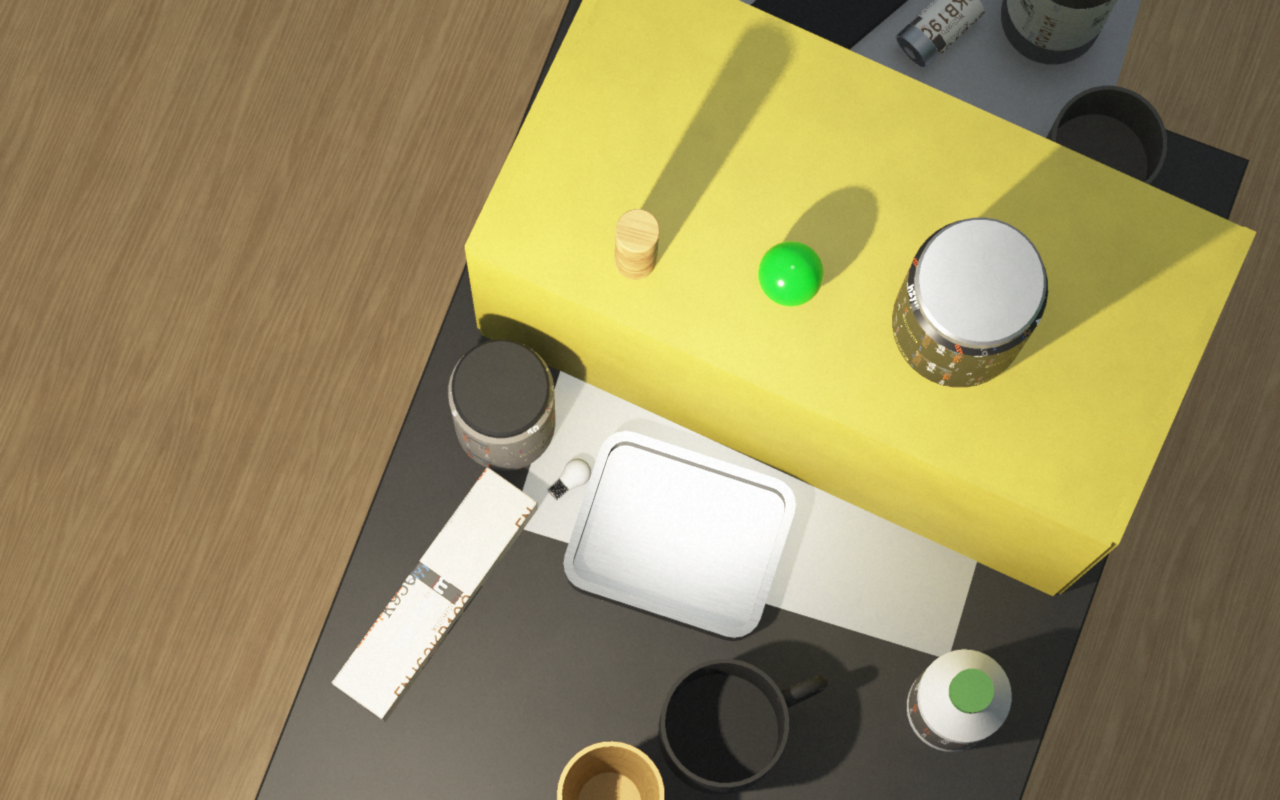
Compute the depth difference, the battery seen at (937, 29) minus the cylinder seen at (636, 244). Approximately 0.38 m
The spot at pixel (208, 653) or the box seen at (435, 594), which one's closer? The box seen at (435, 594)
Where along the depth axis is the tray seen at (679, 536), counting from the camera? Approximately 2.58 m
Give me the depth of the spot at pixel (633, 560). Approximately 2.58 m
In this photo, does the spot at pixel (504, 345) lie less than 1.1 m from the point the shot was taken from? No
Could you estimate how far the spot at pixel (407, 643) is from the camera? Approximately 2.53 m
